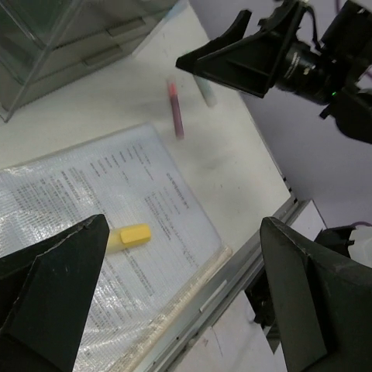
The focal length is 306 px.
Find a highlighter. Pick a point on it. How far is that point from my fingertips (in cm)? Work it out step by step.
Where the fingertips would meet: at (182, 222), depth ~ 14.9 cm
Highlighter: at (126, 236), depth ~ 34.0 cm
Forward = object depth - fingertip depth = 34.0 - 14.9 = 19.1 cm
Right of the fingertips ~ -7.0 cm
Down from the fingertips ~ 3.7 cm
Straight-line distance = sqrt(forward**2 + right**2 + down**2) = sqrt(19.1**2 + (-7.0)**2 + 3.7**2) = 20.7 cm
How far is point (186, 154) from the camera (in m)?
0.49
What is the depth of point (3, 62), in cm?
27.1
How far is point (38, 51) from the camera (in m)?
0.25
